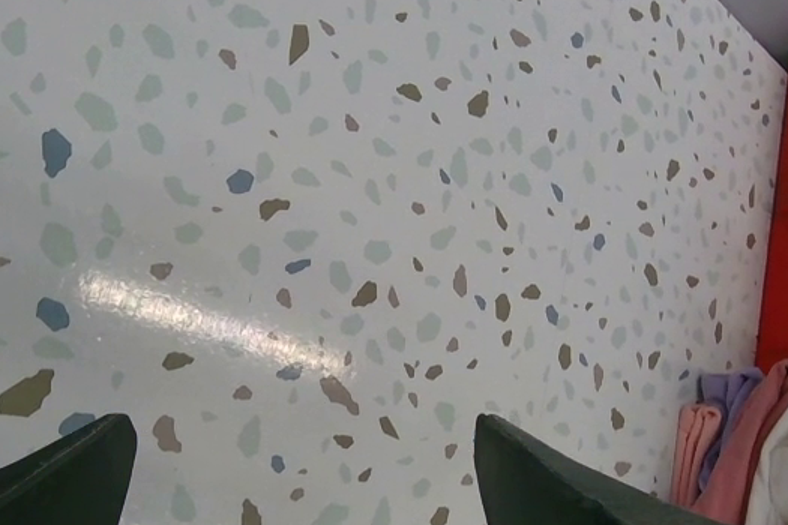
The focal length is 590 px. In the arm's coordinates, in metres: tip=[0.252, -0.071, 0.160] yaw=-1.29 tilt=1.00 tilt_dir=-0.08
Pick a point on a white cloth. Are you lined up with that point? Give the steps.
White cloth: at (776, 498)
Where the gripper would land if lowered vertically: (160, 400)
Offset right in the picture ~ 0.425 m
Offset up in the picture ~ -0.078 m
Picture right, in the arm's axes = (cos(yaw), sin(yaw)) = (cos(-1.29), sin(-1.29)) = (0.277, -0.961)
Picture up, in the arm's axes = (-sin(yaw), cos(yaw)) = (0.961, 0.277)
Move = offset right * picture right + offset up * picture up = 0.425 * (0.277, -0.961) + (-0.078) * (0.961, 0.277) = (0.043, -0.430) m
Goal = tip + move = (0.252, -0.071) + (0.043, -0.430) = (0.295, -0.501) m
Distance to move = sqrt(0.043**2 + (-0.430)**2) = 0.432 m
Lined up (within 0.02 m)? 0.432 >= 0.02, so no
